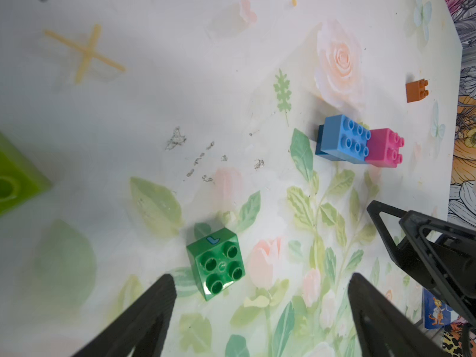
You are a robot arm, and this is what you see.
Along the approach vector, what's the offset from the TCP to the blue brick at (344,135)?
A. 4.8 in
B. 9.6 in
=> A. 4.8 in
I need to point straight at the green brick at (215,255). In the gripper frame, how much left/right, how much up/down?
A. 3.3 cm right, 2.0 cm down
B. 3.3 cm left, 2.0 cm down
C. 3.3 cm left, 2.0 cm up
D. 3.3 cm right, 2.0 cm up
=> B. 3.3 cm left, 2.0 cm down
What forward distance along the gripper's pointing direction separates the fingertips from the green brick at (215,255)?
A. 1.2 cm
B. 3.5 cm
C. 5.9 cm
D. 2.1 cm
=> B. 3.5 cm
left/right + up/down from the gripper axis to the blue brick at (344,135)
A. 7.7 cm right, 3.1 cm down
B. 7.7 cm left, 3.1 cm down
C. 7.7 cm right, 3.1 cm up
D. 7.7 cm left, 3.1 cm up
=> C. 7.7 cm right, 3.1 cm up
